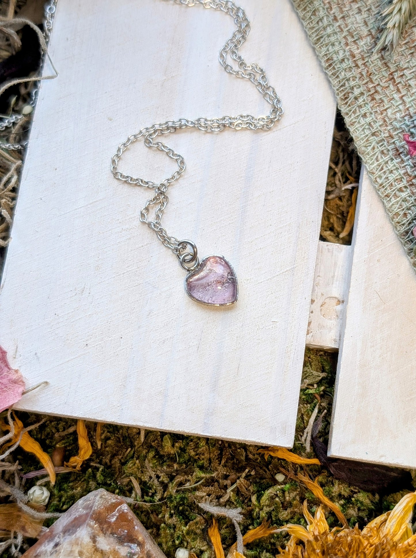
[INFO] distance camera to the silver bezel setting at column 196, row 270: 6.1 in
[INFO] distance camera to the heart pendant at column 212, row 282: 6.1 in
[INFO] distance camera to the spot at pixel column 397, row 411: 6.1 in
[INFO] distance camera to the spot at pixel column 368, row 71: 6.4 in
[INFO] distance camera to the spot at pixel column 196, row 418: 6.0 in
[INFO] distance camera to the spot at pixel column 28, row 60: 6.7 in
